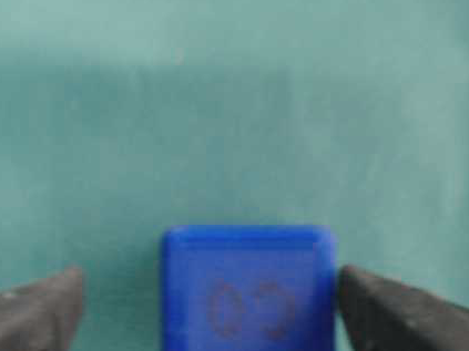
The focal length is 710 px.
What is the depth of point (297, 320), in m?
0.152
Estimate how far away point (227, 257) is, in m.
0.153
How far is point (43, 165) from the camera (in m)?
0.194
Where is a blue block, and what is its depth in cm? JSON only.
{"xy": [250, 308], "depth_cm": 15.3}
